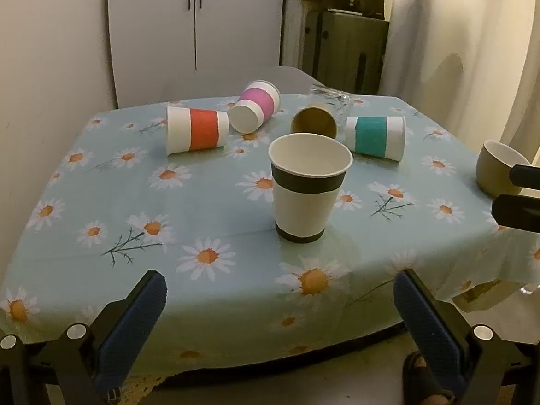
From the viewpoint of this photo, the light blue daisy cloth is 30 centimetres away.
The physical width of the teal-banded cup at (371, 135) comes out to 6 centimetres.
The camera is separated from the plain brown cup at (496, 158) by 33 centimetres.
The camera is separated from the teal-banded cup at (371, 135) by 40 centimetres.
